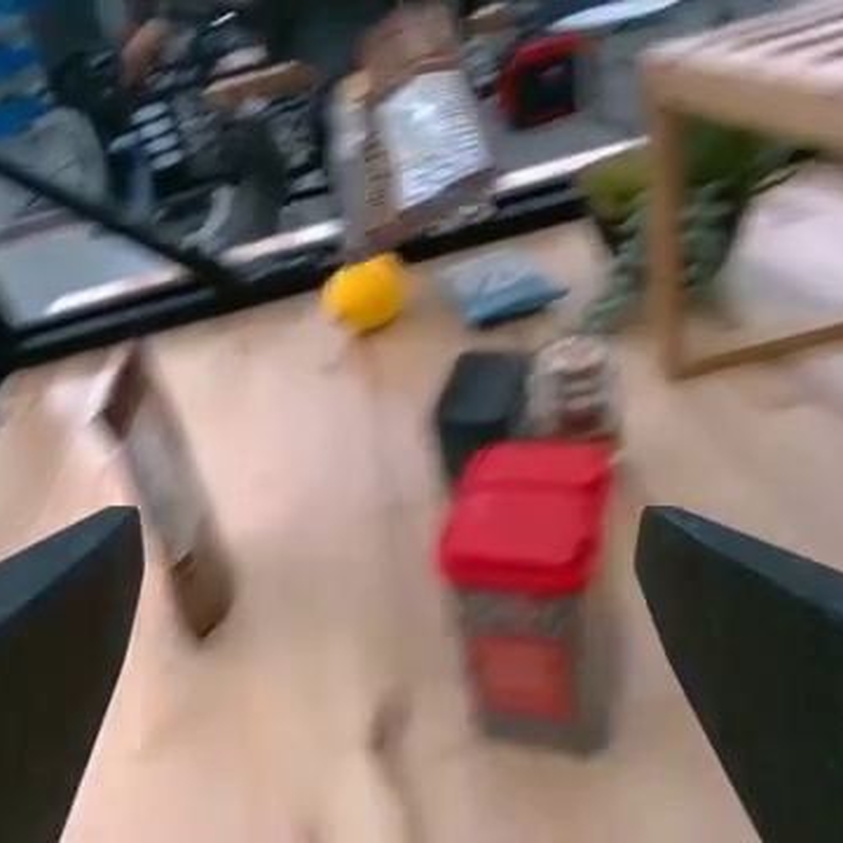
what's the in-plane offset to the red tin located at <530, 574> from the tool tip's line Answer: 4.7 cm to the right / 6.1 cm down
Robot self-check: advance 15 cm in gripper direction; still short of the red tin located at <530, 574>? Answer: no
